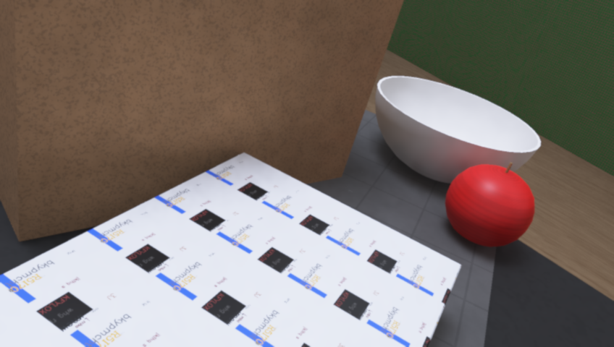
The bowl located at 452,119 is how far from the camera?
Answer: Estimated at 66.1cm.
What distance separates the spot at 106,335 from the spot at 43,301?
Answer: I'd say 3.4cm.
The spot at 528,241 is it farther from camera than the spot at 95,88?
Answer: Yep
